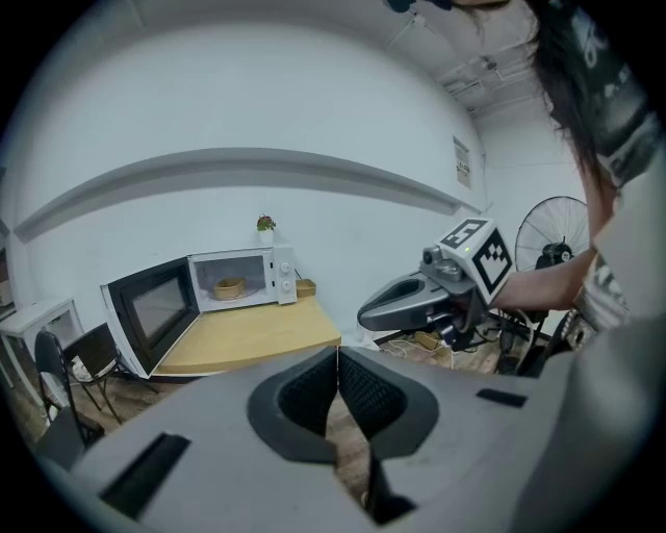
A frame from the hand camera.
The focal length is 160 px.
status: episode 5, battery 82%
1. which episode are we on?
episode 5
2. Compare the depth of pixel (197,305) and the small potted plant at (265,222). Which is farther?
the small potted plant at (265,222)
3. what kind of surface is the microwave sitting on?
it's on a light wood-coloured tabletop against a white wall.
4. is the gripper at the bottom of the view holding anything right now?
no, there's nothing between its black fingers.
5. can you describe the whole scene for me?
a white microwave with its door open sits on a wooden-topped table, with a round tan container inside and a small potted plant on top. on the right, a person is holding a grey gripper device with black and white square markers on it, and there's a big fan behind them. dark chairs and a white table are off to the left.
